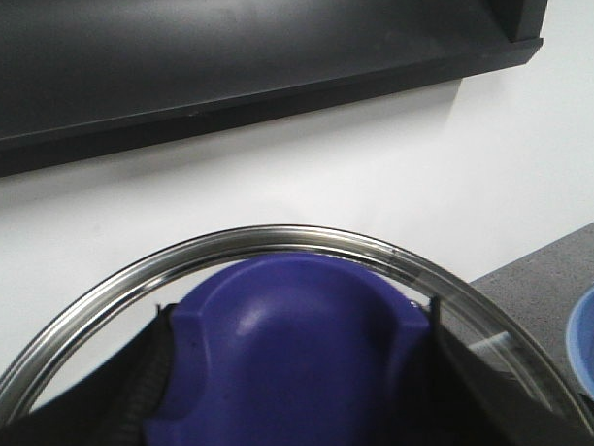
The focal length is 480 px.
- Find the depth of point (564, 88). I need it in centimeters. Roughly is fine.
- About 57 centimeters.
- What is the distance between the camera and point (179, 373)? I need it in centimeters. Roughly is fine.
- Estimated at 9 centimeters.
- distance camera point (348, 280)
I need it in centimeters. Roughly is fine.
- 11 centimeters or so.
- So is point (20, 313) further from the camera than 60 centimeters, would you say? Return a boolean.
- False
